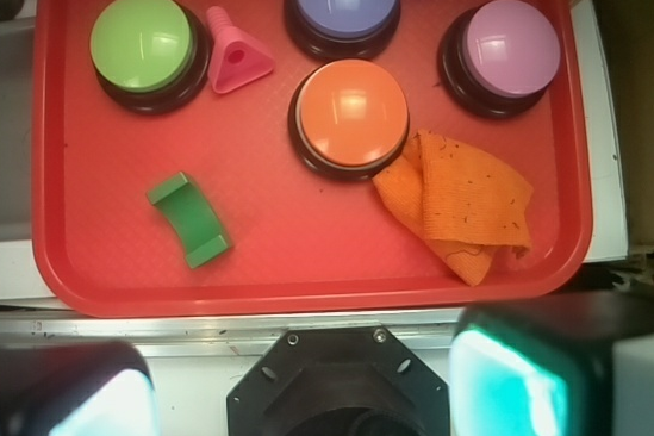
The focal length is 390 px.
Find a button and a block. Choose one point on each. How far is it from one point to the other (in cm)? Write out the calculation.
Button: at (143, 49), depth ≈ 25.8 cm
Block: at (187, 219), depth ≈ 26.7 cm
Difference across the image ≈ 11.8 cm
Depth difference = 26.7 − 25.8 = 0.9 cm
Distance = √(difference across the image² + depth difference²) = √(11.8² + 0.9²) = 11.8 cm
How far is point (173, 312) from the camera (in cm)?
27.2
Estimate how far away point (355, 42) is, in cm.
26.8
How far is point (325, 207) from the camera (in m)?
0.29
